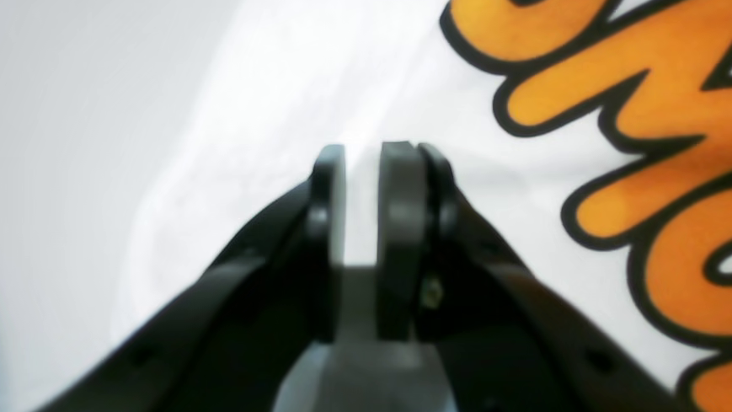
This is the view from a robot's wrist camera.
Q1. Tell me the distance from the viewpoint to the shirt at [317, 82].
A1. I'd say 137 mm.

Q2. How far off is the spot at [186, 4] from whoever took this picture?
A2. Approximately 146 mm.

Q3. How far does the camera sit from the spot at [590, 90]?
A3. The camera is 129 mm from the spot at [590, 90].

Q4. How far does the camera sit from the spot at [652, 56]?
A4. Depth: 127 mm.

Q5. In this picture, how far from the camera is the spot at [13, 218]?
A5. About 149 mm.

